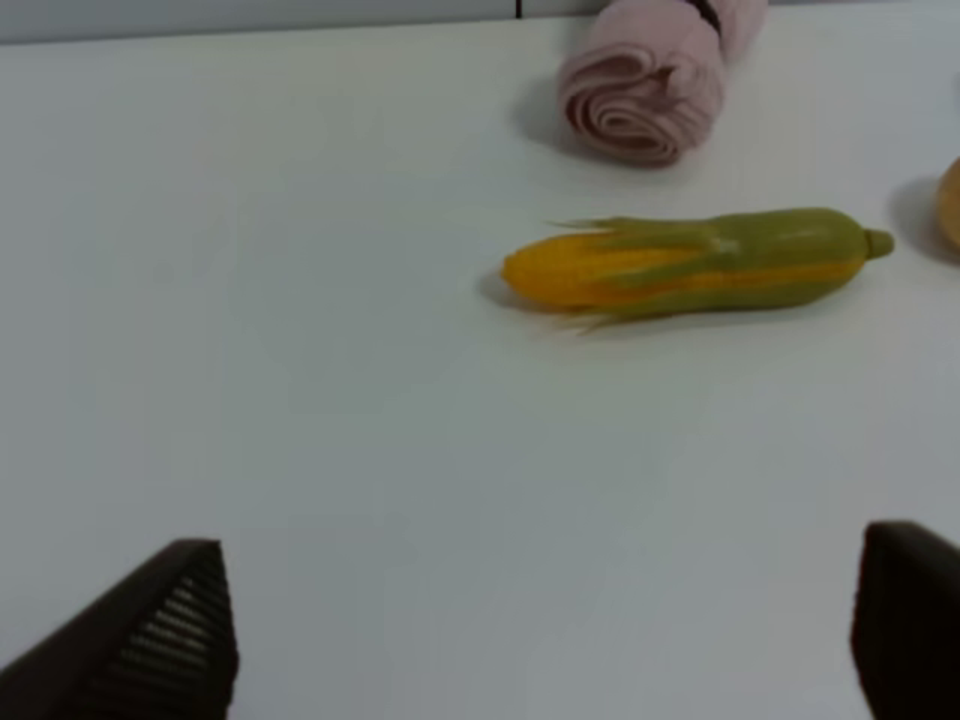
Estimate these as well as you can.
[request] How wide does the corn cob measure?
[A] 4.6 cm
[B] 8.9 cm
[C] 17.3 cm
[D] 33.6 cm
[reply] A
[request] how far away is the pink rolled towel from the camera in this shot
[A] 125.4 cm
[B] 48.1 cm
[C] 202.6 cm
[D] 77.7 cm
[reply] B
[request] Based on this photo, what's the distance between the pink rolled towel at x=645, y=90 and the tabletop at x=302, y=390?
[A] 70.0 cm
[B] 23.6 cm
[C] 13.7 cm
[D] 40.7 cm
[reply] B
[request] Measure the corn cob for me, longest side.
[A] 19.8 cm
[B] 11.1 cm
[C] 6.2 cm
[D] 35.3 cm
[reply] A
